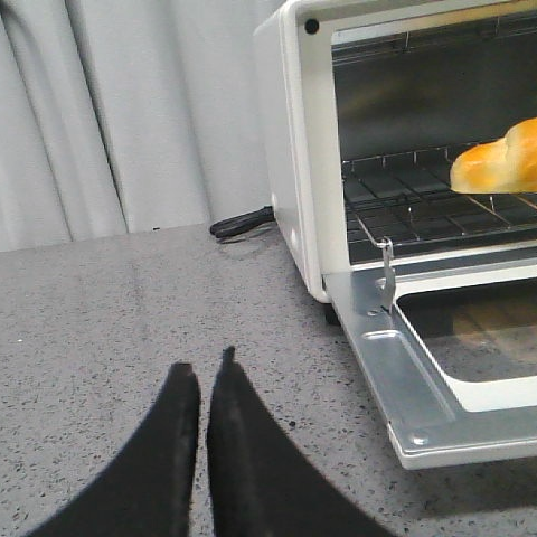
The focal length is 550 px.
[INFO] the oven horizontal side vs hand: right
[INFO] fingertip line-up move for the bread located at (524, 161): 0.179 metres to the right, 0.008 metres up
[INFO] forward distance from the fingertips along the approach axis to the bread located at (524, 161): 0.205 metres
